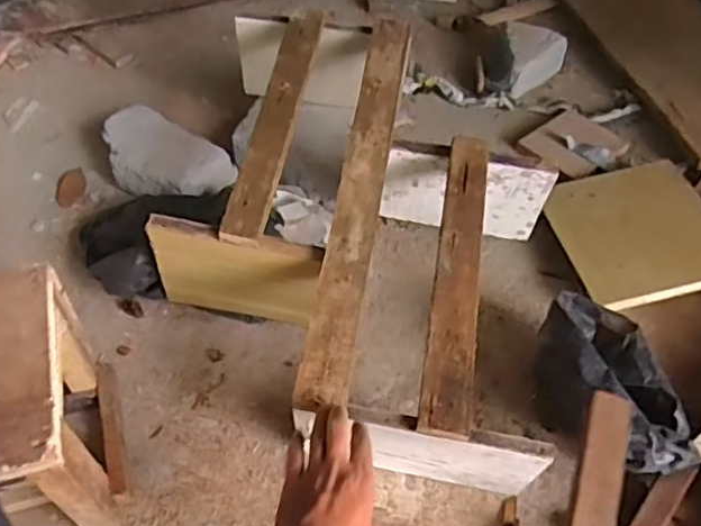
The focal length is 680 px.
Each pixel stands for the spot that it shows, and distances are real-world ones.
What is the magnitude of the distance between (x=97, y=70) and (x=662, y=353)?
1.023m

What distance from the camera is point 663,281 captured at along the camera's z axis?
89.6cm

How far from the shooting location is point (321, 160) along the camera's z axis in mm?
1018

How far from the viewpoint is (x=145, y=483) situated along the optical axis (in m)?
0.770

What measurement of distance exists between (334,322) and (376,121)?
0.897 feet

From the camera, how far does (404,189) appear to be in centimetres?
90.5

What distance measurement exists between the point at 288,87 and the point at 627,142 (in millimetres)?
561

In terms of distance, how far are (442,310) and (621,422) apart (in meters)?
0.207

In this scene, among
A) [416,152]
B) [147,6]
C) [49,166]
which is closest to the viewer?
[416,152]

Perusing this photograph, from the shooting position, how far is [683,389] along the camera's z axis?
2.642ft

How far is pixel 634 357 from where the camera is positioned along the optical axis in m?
0.803

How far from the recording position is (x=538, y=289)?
3.096 ft

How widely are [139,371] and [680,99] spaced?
0.932 meters

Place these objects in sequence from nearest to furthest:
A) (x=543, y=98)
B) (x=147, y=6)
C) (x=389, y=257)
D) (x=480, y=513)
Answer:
(x=480, y=513) → (x=389, y=257) → (x=543, y=98) → (x=147, y=6)

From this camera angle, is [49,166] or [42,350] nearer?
[42,350]

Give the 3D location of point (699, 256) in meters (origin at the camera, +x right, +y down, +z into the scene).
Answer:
(0.440, -0.008, 0.907)

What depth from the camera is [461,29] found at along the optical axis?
1291 mm

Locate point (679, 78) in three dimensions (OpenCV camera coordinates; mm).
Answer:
(533, -302, 1161)

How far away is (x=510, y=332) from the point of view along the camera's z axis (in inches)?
35.42

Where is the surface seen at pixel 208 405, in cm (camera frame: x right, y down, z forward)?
(-17.5, 17.5, 82.8)

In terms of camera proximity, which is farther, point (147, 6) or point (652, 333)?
point (147, 6)

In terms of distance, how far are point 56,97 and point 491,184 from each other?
0.783 m

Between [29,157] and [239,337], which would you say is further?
[29,157]
